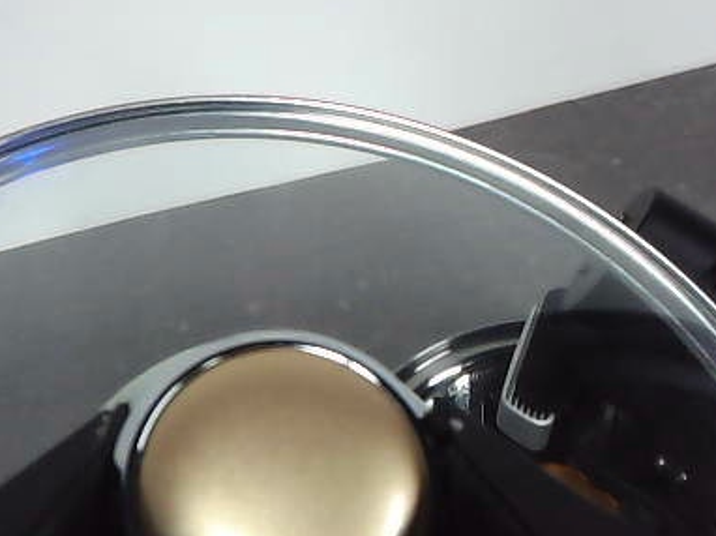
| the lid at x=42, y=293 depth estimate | 799 millimetres |
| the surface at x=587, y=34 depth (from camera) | 924 millimetres |
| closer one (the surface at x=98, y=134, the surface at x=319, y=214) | the surface at x=98, y=134 |
